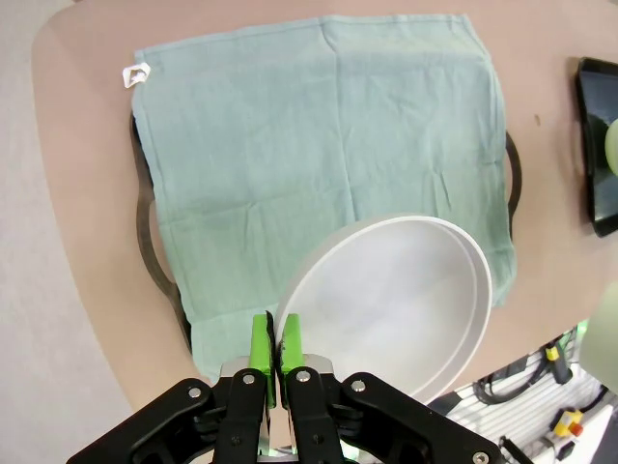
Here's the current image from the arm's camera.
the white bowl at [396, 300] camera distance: 18.2 cm
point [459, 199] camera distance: 37.7 cm
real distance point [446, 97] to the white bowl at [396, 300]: 27.4 cm
